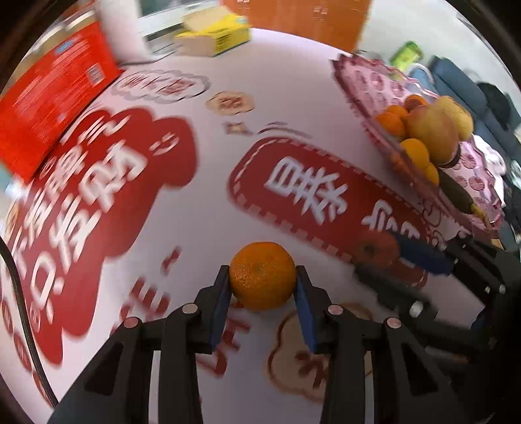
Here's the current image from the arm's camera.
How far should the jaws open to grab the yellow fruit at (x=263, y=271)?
3.5 cm
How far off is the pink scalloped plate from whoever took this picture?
19.3 cm
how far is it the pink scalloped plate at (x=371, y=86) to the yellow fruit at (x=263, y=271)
27.2 cm
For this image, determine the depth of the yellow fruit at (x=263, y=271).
9.9 cm
